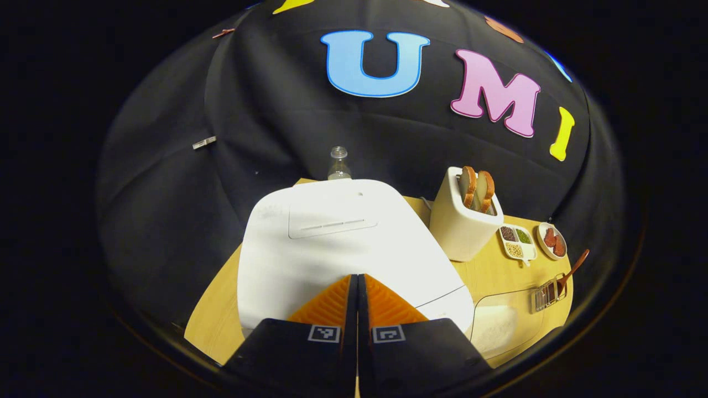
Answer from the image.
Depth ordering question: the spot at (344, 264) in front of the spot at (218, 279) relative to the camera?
yes
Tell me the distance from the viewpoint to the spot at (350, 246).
18.9 cm
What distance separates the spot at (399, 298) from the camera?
10.3 cm
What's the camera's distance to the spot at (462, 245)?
30.7 cm
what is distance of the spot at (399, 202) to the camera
24.5 cm
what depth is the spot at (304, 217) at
22.3 cm
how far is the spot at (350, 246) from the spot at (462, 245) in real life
26.1 cm
